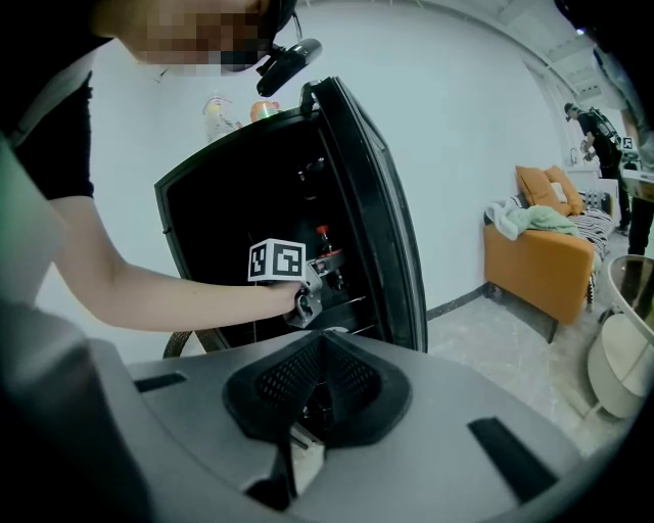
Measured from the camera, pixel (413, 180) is sixty-five centimetres away.
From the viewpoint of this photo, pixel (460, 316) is eighty-two centimetres away.
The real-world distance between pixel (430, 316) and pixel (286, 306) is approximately one hundred five centimetres.
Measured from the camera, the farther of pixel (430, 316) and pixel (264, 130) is pixel (430, 316).
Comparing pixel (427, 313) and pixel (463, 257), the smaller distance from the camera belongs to pixel (463, 257).
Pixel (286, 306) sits twenty-six centimetres from the camera.
